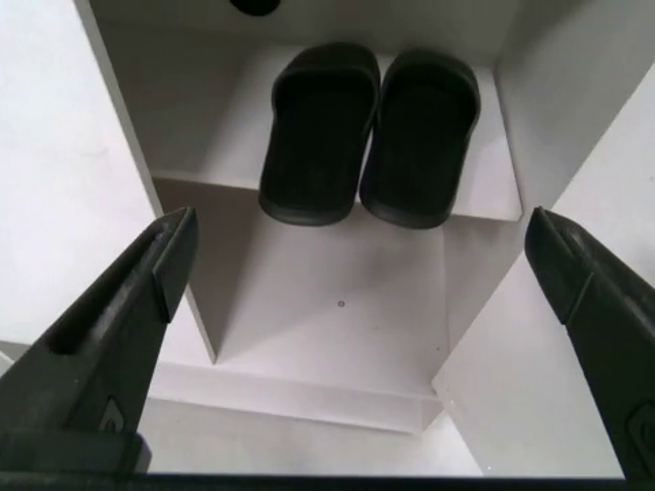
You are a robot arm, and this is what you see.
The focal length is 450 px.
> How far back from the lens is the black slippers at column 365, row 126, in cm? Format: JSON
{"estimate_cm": 36.4}
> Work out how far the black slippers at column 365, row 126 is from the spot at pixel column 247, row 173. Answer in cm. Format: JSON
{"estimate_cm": 10.3}
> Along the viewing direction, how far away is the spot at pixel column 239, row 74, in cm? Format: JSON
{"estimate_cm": 42.9}
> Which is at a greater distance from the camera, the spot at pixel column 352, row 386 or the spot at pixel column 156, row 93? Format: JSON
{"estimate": "spot at pixel column 352, row 386"}
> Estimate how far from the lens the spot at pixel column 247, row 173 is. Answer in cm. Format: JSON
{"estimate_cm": 36.3}
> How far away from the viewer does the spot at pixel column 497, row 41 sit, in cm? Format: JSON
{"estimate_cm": 44.2}
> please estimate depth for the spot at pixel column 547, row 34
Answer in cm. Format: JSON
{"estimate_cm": 34.9}
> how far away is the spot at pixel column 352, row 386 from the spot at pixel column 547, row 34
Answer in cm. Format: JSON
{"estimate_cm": 38.0}
